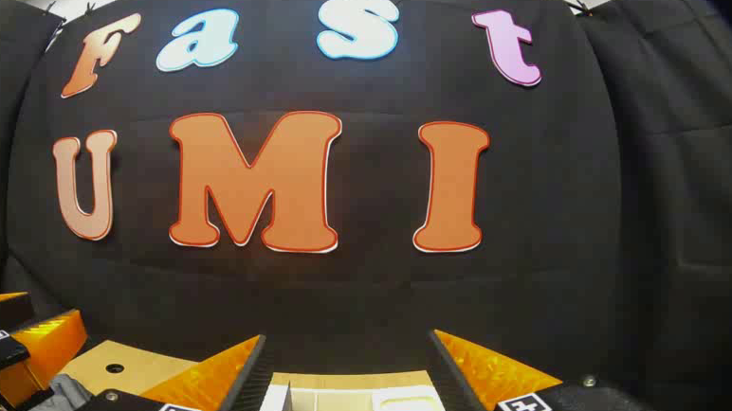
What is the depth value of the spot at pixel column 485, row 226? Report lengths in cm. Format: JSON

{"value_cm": 63.0}

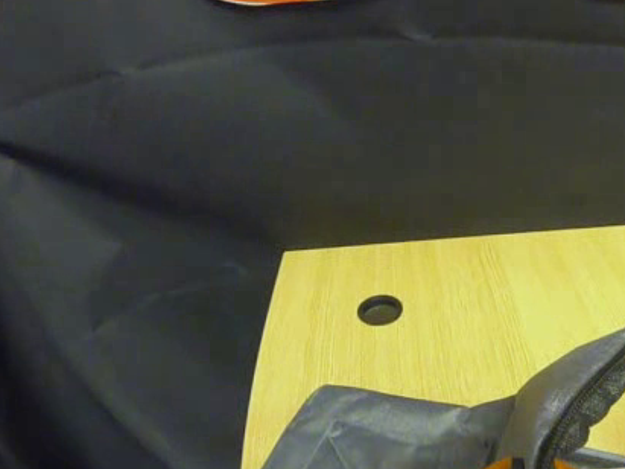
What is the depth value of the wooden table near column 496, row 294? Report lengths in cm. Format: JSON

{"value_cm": 57.6}

